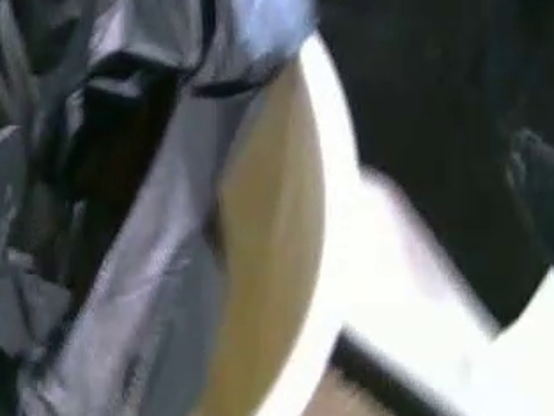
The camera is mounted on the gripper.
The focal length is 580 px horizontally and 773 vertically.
Along the viewing direction, how far away is pixel [448, 105]?
(A) 445mm
(B) 973mm
A
Compare the depth of pixel [443, 411] and pixel [503, 94]; which is closer to the camera?
(A) pixel [503, 94]
(B) pixel [443, 411]
A
Give me the range from the camera to pixel [521, 121].
(A) 420mm
(B) 624mm
A
checking depth order, pixel [436, 167] or pixel [427, 395] nearer the camera?
(A) pixel [436, 167]
(B) pixel [427, 395]
A
Please tell me the depth of pixel [457, 386] as seen from the camera.
(A) 971mm
(B) 1607mm
(C) 587mm
(D) 2660mm
C
How far apart, point to point, are pixel [443, 411] and pixel [436, 167]?
(A) 128mm
(B) 217mm
B
